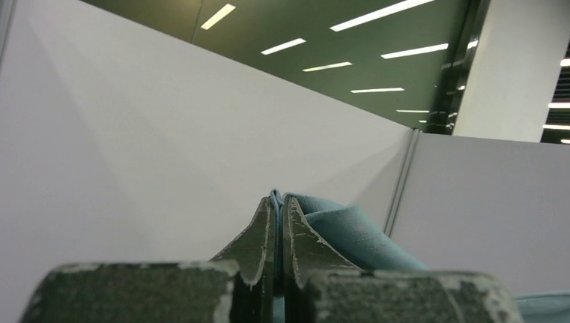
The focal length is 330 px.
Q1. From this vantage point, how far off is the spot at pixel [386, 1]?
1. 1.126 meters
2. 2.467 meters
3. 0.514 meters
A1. 2. 2.467 meters

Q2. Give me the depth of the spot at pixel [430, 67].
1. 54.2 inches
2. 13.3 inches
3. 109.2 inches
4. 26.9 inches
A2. 3. 109.2 inches

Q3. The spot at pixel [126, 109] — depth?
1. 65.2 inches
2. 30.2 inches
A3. 2. 30.2 inches

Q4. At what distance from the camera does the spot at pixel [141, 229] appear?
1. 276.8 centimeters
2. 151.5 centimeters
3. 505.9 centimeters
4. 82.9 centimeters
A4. 4. 82.9 centimeters

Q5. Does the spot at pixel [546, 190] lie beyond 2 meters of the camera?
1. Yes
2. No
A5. 2. No

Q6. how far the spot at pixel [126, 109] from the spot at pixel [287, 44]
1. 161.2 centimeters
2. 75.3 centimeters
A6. 1. 161.2 centimeters

